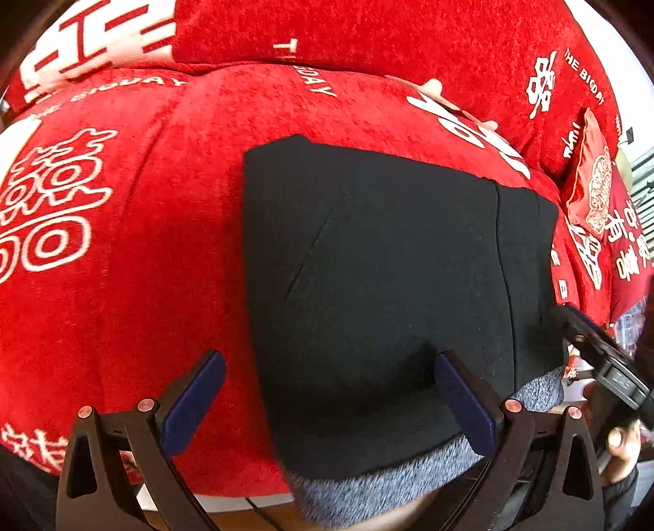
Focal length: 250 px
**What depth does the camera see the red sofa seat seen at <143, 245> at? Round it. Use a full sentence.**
The range from the camera to the red sofa seat seen at <143, 245> is 14cm.

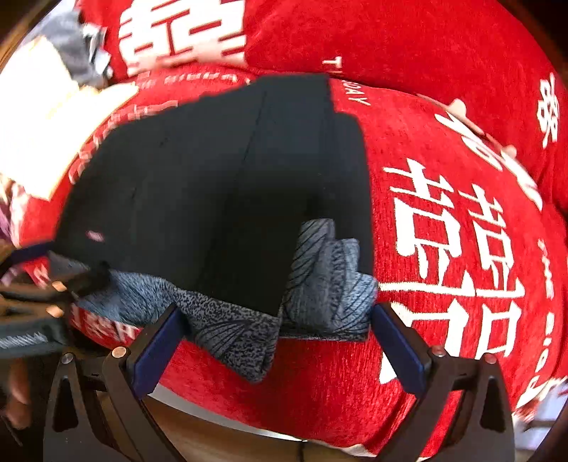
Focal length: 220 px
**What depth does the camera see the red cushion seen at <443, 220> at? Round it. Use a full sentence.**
The range from the camera to the red cushion seen at <443, 220> is 16cm.

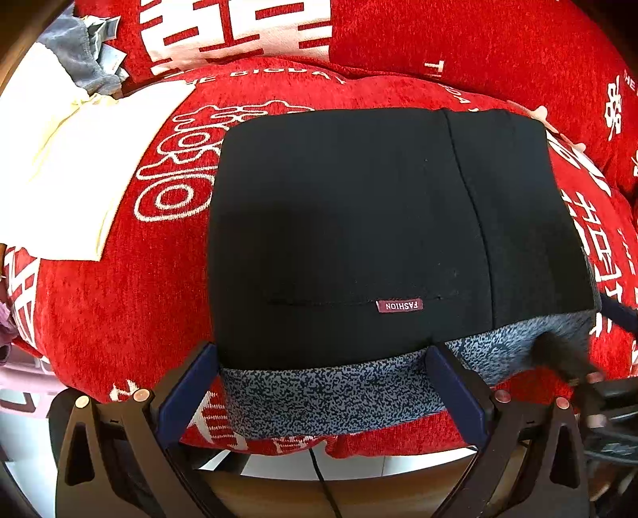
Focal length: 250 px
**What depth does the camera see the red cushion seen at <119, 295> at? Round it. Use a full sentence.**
The range from the camera to the red cushion seen at <119, 295> is 14cm.

